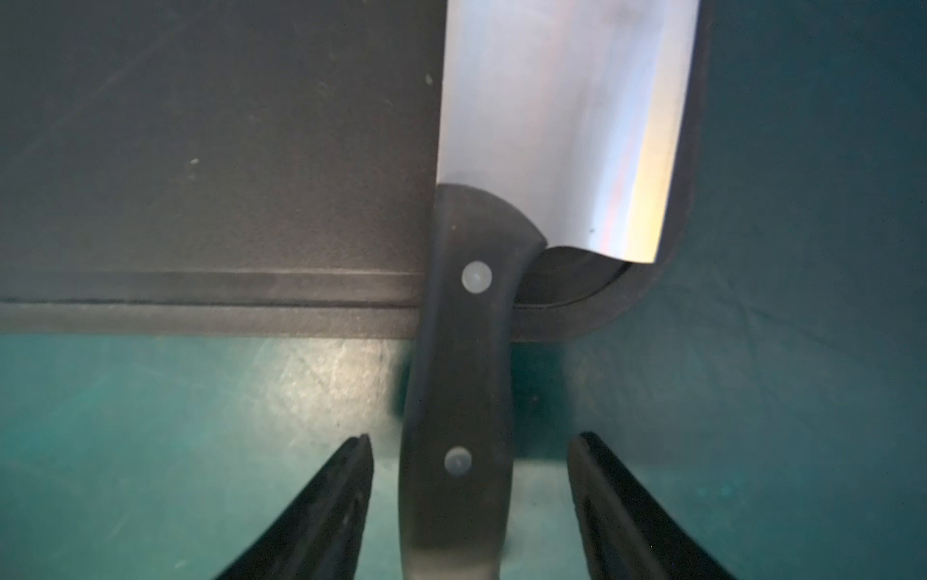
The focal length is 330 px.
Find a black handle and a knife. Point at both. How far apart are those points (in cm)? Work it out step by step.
Black handle: at (455, 457), depth ≈ 8.6 cm
Knife: at (565, 85), depth ≈ 8.4 cm
Difference in the image plane ≈ 9.5 cm
Depth difference = 8.6 − 8.4 = 0.2 cm
Straight-line distance = √(difference in the image plane² + depth difference²) = √(9.5² + 0.2²) = 9.5 cm
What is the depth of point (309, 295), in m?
0.105
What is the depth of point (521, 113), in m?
0.085
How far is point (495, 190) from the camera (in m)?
0.088
